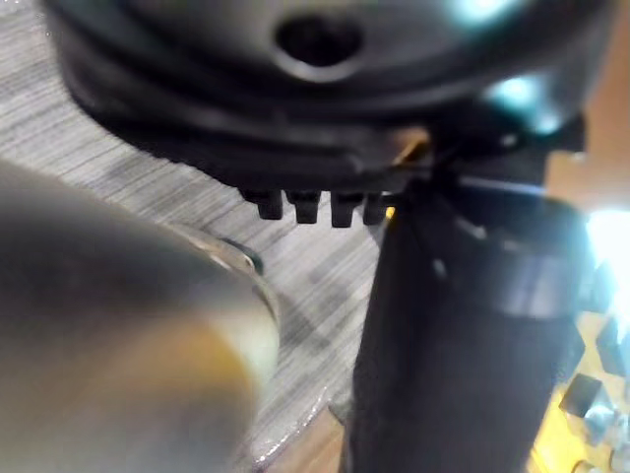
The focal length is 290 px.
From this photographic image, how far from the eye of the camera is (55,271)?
3.77 inches

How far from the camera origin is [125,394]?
0.099 m

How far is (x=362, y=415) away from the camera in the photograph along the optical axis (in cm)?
6.7

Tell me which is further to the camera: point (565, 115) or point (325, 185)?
point (325, 185)

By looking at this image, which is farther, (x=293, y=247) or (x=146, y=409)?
(x=293, y=247)

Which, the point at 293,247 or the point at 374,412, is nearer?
the point at 374,412

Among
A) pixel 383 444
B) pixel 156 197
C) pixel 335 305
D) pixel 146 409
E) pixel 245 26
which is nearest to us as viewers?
pixel 245 26

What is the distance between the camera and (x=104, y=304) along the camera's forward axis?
0.105 metres

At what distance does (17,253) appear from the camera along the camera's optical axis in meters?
0.089

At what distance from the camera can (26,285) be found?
0.285 ft

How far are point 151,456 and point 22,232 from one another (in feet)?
0.285

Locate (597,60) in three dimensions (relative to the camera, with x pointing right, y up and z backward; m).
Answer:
(0.037, 0.026, -0.039)

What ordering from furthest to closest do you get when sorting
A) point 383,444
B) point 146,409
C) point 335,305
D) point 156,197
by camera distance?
point 335,305 > point 156,197 > point 146,409 > point 383,444

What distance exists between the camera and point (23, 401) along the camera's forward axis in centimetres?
7.5

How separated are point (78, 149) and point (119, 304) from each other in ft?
1.747

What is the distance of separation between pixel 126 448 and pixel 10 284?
0.202ft

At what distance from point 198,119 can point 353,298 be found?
0.655 metres

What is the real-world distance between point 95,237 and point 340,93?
11.8 cm

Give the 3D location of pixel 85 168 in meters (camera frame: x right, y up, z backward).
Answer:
(-0.401, 0.138, -0.482)

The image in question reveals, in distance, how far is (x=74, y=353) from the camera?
0.295 ft

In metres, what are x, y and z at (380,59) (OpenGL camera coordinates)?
(0.007, 0.025, -0.038)

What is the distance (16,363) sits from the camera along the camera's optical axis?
77 millimetres

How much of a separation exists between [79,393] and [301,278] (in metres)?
0.531
